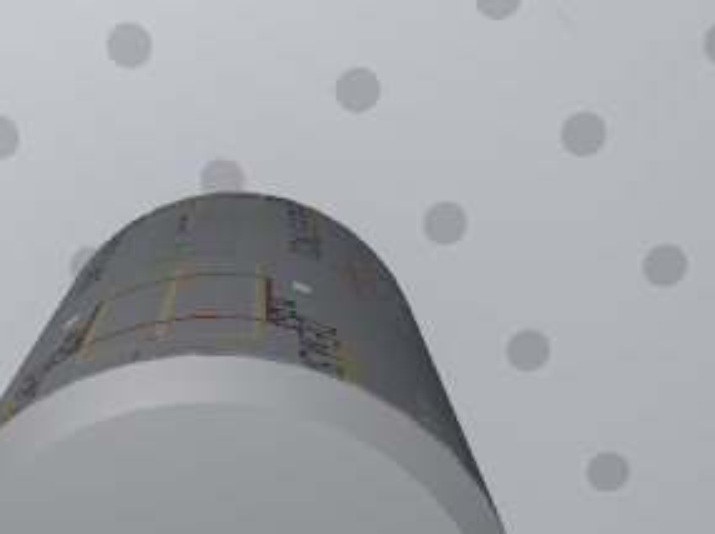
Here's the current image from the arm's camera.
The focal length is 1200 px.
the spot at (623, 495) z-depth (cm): 25.6
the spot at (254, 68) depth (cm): 23.0
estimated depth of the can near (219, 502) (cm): 13.2
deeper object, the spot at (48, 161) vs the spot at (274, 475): spot at (48, 161)
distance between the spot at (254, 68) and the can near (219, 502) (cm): 11.7
